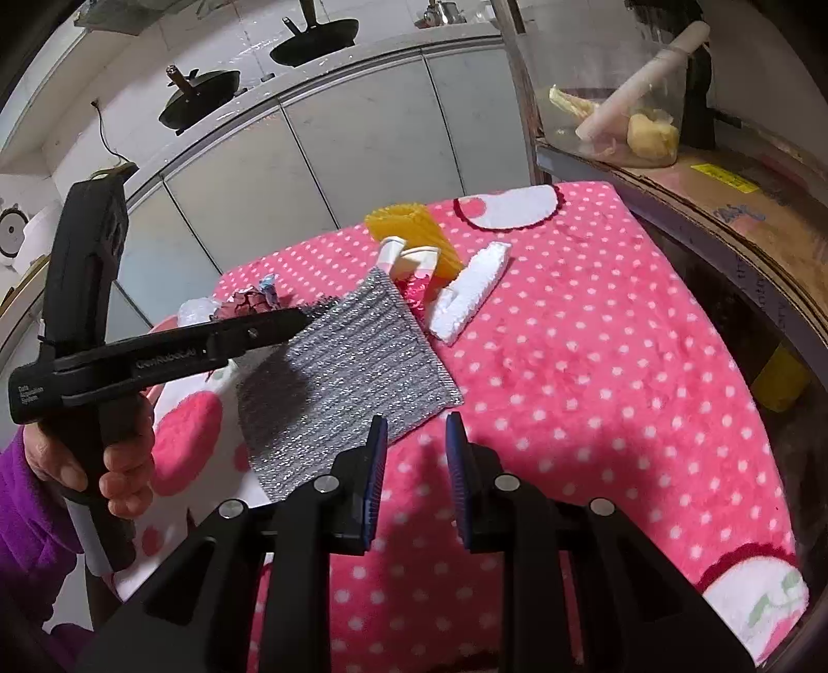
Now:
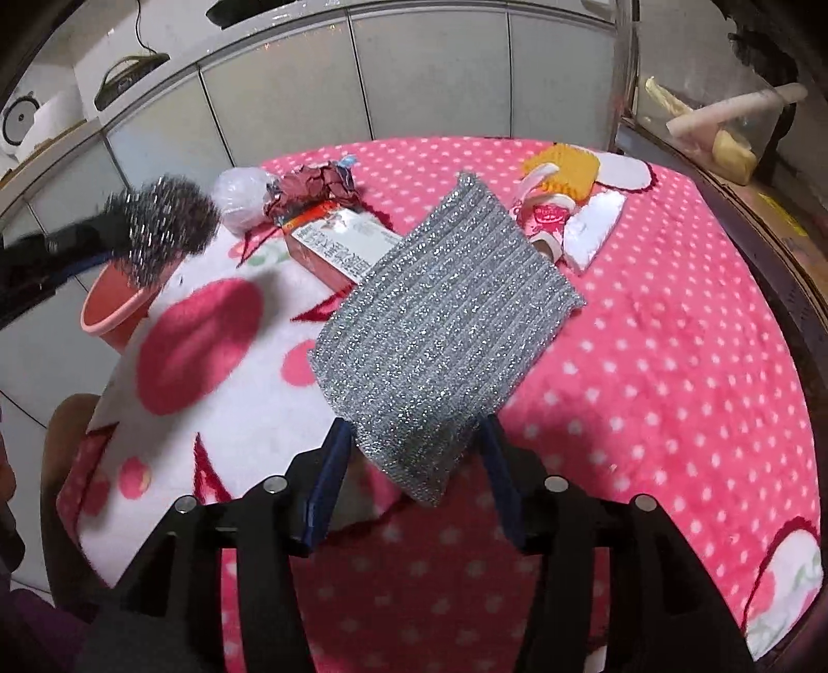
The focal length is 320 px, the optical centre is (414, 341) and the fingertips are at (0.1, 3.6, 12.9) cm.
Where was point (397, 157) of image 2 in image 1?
[318, 257]
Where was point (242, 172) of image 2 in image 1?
[196, 303]
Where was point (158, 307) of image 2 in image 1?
[154, 418]
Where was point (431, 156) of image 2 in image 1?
[345, 249]
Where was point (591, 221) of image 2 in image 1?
[465, 285]
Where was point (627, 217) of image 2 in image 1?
[520, 259]
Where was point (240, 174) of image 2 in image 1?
[194, 305]
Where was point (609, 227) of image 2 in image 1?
[487, 283]
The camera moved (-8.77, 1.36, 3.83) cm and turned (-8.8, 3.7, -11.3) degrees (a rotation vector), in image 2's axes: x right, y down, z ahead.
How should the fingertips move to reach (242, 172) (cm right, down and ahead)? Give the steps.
Same point in image 1: (196, 303)
Lens distortion: too large to triangulate
Depth ≈ 20.8 cm
Right of the camera ≈ -14.1 cm
Down from the camera ≈ -13.9 cm
From the fingertips = (right, down, depth) − fingertips = (-14.1, -13.9, 20.8) − (0.1, 3.6, 12.9) = (-14.2, -17.5, 7.9) cm
Between the fingers? no
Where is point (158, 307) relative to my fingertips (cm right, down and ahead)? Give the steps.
Same point in image 1: (154, 418)
Lens distortion: too large to triangulate
Depth ≈ 19.4 cm
Right of the camera ≈ -20.6 cm
Down from the camera ≈ -2.7 cm
From the fingertips = (right, down, depth) − fingertips = (-20.6, -2.7, 19.4) − (0.1, 3.6, 12.9) = (-20.7, -6.3, 6.5) cm
Between the fingers? no
